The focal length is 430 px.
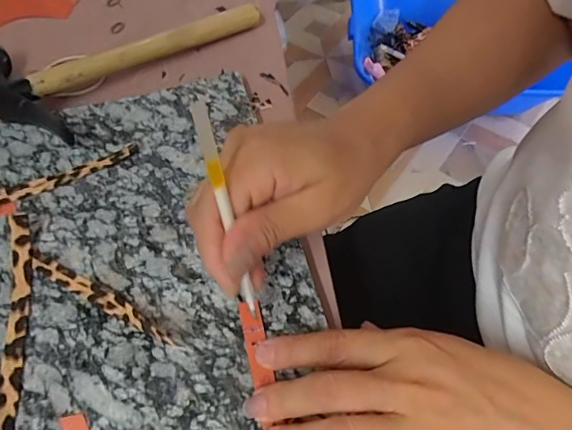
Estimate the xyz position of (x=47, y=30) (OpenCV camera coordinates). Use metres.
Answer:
(-0.233, -0.180, 0.417)

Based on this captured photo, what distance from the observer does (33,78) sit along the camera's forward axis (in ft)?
1.096

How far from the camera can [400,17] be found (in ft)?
4.585

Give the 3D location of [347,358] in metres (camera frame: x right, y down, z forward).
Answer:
(0.031, 0.072, 0.218)

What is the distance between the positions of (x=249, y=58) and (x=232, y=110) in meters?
0.083

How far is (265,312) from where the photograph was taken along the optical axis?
0.838ft

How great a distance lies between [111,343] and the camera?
0.245m

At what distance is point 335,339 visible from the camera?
8.73 inches

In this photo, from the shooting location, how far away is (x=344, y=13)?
4.930ft

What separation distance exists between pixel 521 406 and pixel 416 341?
5.1 centimetres

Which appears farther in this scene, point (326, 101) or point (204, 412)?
point (326, 101)

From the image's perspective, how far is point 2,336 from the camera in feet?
0.809

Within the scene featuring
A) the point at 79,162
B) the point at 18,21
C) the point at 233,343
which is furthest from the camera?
the point at 18,21

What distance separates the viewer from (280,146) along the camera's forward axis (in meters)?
0.203

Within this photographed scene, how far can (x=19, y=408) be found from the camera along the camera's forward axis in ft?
0.738

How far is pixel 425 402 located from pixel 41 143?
0.313 meters

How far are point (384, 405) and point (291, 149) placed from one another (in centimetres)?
12.5

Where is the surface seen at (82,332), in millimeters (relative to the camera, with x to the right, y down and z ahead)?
(-120, 69, 248)

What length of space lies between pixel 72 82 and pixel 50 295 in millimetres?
181

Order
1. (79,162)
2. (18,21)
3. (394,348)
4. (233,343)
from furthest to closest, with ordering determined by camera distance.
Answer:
1. (18,21)
2. (79,162)
3. (233,343)
4. (394,348)

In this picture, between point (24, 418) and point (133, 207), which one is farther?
point (133, 207)

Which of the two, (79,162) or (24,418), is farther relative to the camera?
(79,162)

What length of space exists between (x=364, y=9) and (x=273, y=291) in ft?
4.173
